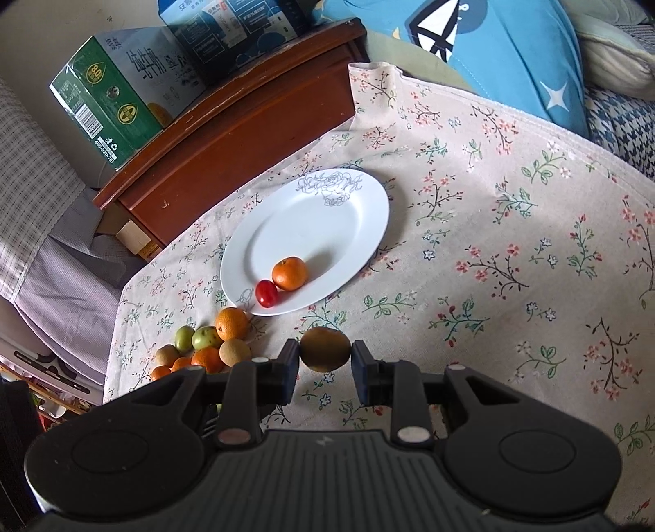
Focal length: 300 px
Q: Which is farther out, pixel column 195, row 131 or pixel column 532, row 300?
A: Pixel column 195, row 131
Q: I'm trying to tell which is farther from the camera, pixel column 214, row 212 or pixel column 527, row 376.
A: Pixel column 214, row 212
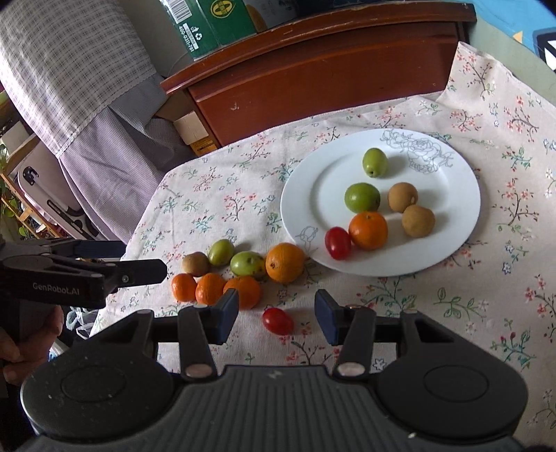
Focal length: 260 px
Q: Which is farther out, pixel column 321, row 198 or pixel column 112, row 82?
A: Pixel column 112, row 82
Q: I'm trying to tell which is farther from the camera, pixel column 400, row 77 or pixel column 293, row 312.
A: Pixel column 400, row 77
